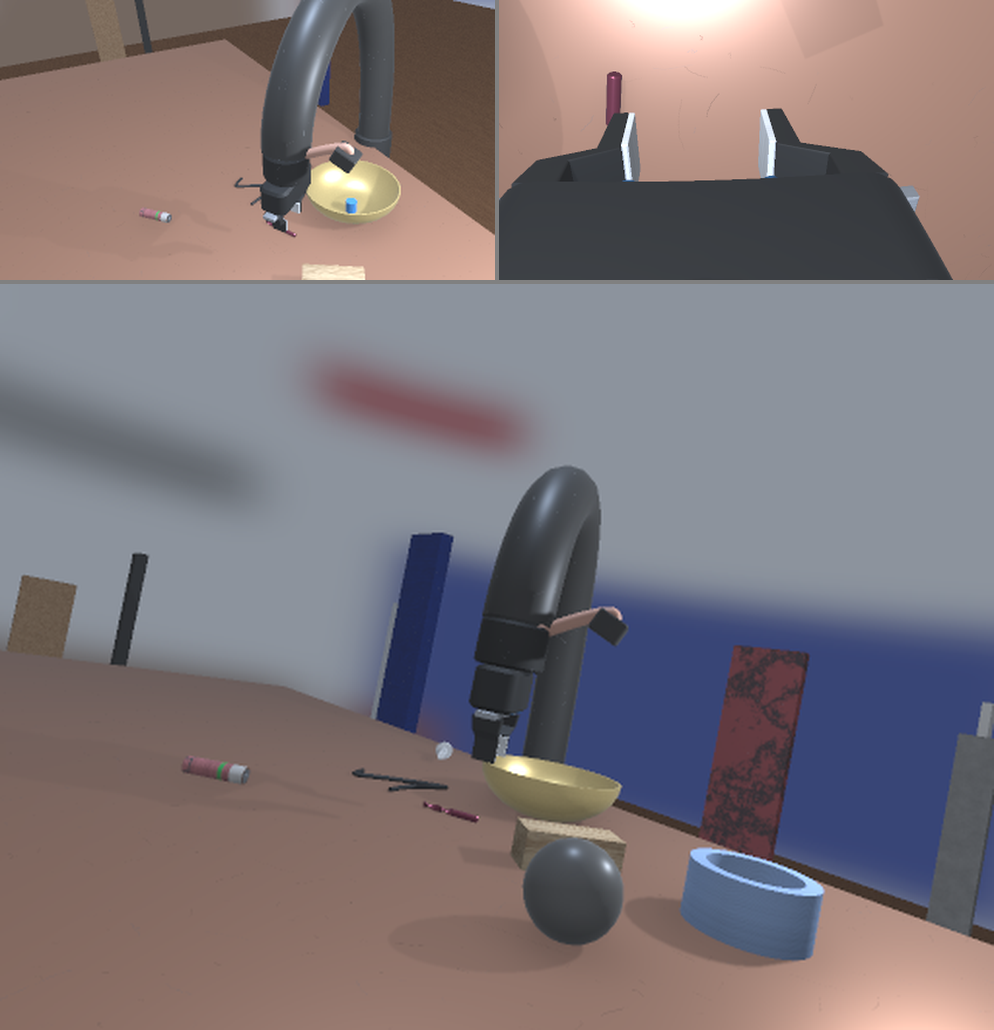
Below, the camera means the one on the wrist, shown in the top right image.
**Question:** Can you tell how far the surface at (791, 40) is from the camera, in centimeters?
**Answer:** 22.9 centimeters

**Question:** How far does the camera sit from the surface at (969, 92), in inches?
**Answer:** 10.0 inches

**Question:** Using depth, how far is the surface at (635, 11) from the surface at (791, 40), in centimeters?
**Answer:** 7.8 centimeters

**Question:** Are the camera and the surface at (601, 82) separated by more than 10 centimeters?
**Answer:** yes

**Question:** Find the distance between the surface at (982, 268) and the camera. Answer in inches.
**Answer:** 13.6 inches

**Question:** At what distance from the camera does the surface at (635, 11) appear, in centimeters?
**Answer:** 21.4 centimeters

